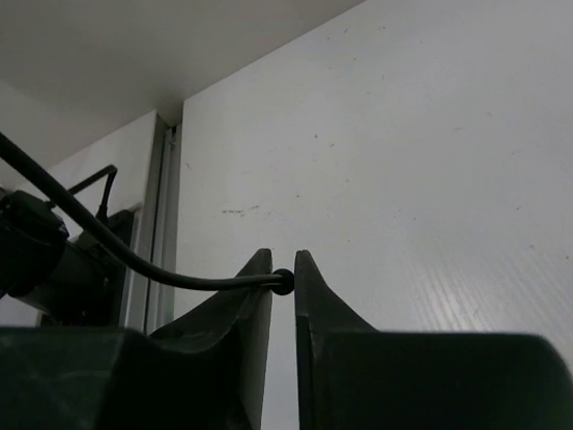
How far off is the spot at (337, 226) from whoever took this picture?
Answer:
Roughly 317 mm from the viewpoint.
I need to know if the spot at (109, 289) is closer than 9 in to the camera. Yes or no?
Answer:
no
